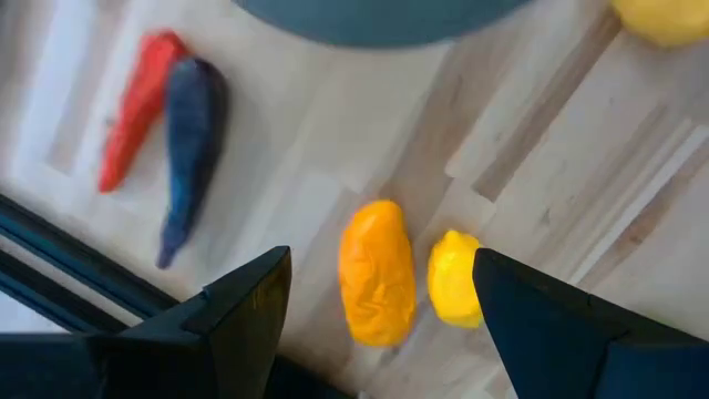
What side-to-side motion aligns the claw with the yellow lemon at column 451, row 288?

Should be 5.3 centimetres to the right.

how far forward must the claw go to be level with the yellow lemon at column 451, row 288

That'd be 11.0 centimetres.

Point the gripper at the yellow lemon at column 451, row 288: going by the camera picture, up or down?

Go down to aim at the yellow lemon at column 451, row 288.

